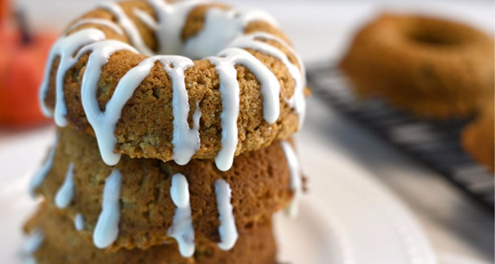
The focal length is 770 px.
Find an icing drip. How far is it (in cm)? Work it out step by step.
Position in the image: (113, 103)
Opposite edges: (104, 41), (107, 164)
Apparent size = sqrt((107 - 104)**2 + (164 - 41)**2) = 123 px
Actual size ~ 3.5 cm
Depth = focal length * actual size / apparent size = 770 * 3.5 / 123 = 21.9 cm
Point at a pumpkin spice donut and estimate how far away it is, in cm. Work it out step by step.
Position in the image: (165, 194)
Opposite edges: (32, 187), (297, 196)
Apparent size = sqrt((297 - 32)**2 + (196 - 187)**2) = 265 px
Actual size ~ 8.0 cm
Depth = focal length * actual size / apparent size = 770 * 8.0 / 265 = 23.2 cm
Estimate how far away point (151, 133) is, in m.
0.216
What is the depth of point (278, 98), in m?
0.223
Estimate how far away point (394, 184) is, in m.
0.319
